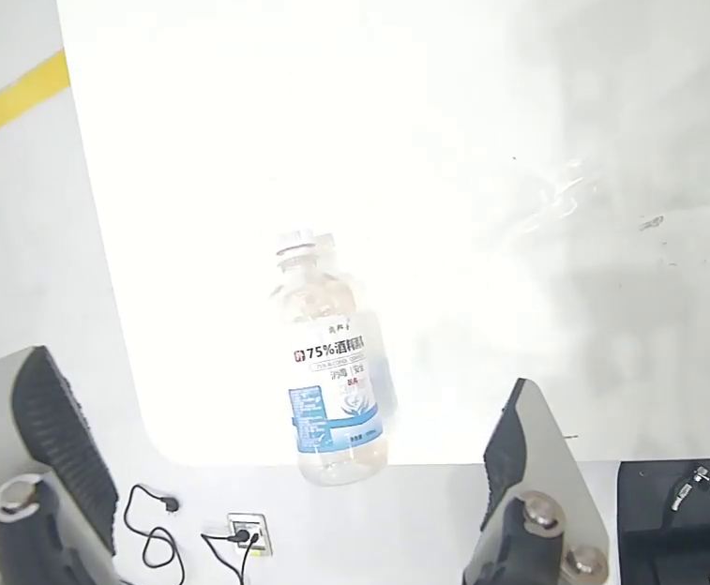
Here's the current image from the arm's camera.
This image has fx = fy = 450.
- Quick one: depth of the spot at pixel (37, 302), in millimetres?
= 1260
- Of the two, the spot at pixel (406, 388) and the spot at pixel (170, 414), which is closest to the camera?
= spot at pixel (406, 388)
- How much is the distance from the spot at pixel (212, 436) to the spot at pixel (406, 388), in millimetres?
= 186
- Depth reading at the spot at pixel (205, 310), in millimetres?
= 386
